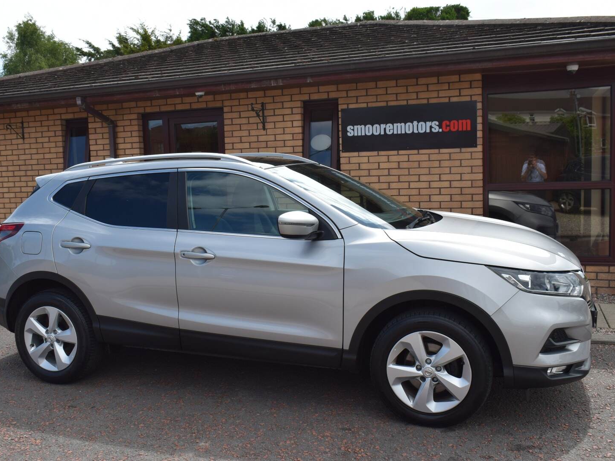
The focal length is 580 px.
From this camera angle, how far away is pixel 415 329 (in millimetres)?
3529

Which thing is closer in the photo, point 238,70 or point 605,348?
point 605,348

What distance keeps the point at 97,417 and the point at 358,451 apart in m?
1.80

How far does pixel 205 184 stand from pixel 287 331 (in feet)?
4.12

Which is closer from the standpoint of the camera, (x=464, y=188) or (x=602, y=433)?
(x=602, y=433)

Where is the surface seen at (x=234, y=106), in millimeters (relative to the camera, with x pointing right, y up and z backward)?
(-1062, 1801, -8359)

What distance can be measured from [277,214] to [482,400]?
5.77 feet

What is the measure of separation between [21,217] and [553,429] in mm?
4227

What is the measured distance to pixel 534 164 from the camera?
7.35 metres

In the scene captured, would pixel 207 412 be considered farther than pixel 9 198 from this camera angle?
No

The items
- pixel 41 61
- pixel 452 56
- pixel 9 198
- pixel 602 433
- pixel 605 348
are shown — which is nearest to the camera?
pixel 602 433

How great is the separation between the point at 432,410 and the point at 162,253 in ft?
6.93

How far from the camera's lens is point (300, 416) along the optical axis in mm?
3836

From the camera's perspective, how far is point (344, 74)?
7.35 m

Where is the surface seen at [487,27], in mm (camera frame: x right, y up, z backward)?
(2617, 2949, -8443)

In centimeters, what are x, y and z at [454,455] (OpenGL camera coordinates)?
(83, -127, -326)

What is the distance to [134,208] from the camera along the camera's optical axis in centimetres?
437

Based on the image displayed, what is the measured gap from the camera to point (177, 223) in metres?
4.18

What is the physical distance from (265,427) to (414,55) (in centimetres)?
498

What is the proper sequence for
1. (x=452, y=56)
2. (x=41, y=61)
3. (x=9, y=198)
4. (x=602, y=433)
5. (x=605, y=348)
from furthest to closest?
(x=41, y=61)
(x=9, y=198)
(x=452, y=56)
(x=605, y=348)
(x=602, y=433)

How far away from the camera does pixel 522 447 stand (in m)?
3.35

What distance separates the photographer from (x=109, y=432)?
3.62m

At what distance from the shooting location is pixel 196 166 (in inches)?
169
